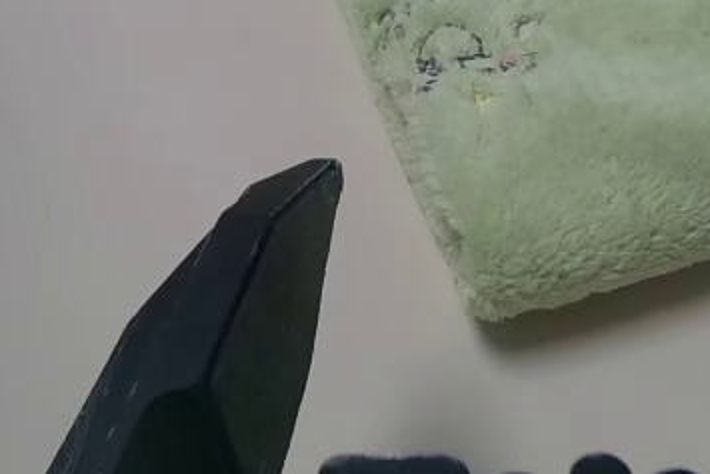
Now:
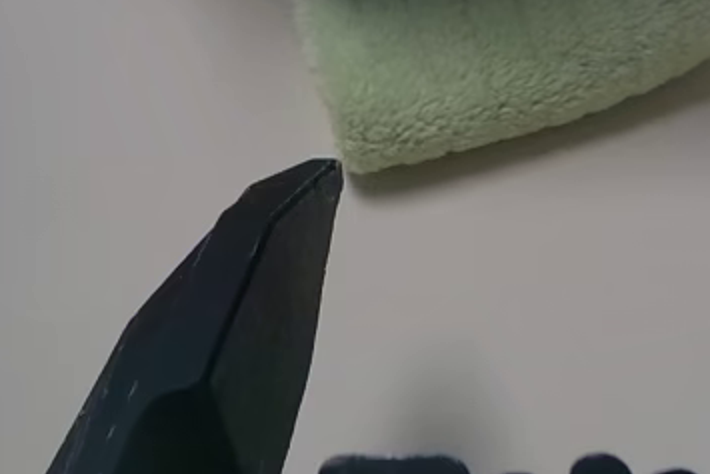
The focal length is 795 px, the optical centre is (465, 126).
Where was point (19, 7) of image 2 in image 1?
[85, 94]
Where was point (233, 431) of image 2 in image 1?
on the gripper
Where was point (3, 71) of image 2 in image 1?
[73, 168]
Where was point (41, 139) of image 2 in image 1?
[119, 246]
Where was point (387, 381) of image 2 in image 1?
out of view
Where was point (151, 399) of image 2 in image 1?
on the gripper
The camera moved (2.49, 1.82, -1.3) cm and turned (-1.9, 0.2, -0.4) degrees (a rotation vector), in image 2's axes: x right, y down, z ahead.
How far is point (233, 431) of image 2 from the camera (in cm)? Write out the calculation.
In image 1: it moves with the camera, so can't triangulate
Depth by eye ≈ 8.0 cm
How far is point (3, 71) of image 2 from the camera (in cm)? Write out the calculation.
In image 1: (73, 168)
Lens distortion: small
With the camera's turn undone = (73, 168) rotated by (1.9, -0.2, 0.4) degrees = (70, 139)
Shift in y = 139 - 71 = 68 px
Pixels from centre = 139 - 126 = 13 px
Depth = (focal length · move down - pixels from centre · move ahead) / shift = (795 · 1.82 - 13 · (-1.3)) / 68 = (1446.9 - (-16.9)) / 68 = 1463.8 / 68 = 21.5 cm
